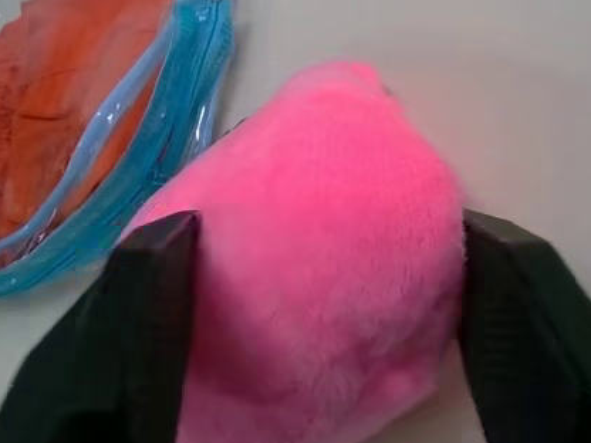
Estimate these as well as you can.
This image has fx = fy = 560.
**Identify whichever of the spot at (166, 71) and the pink pom-pom located at (317, 323) lies farther from the camera. Tell me briefly.**
My answer is the spot at (166, 71).

**How much distance separates the camera from the spot at (39, 375) in centimetres? Tell me briefly.**
The camera is 6.7 cm from the spot at (39, 375).

**distance from camera to the spot at (218, 263) in centimetres? Tell me briefly.**
Depth: 8.9 cm.

**Give me the direct distance from the spot at (286, 266) to the spot at (213, 240). (Unit: centimetres) Tell me briefly.**
About 1.3 cm.

**Tell me how far into the scene the spot at (213, 240) sits, measured from the camera. (Unit: centimetres) Tell me briefly.**
Maybe 9.0 cm.

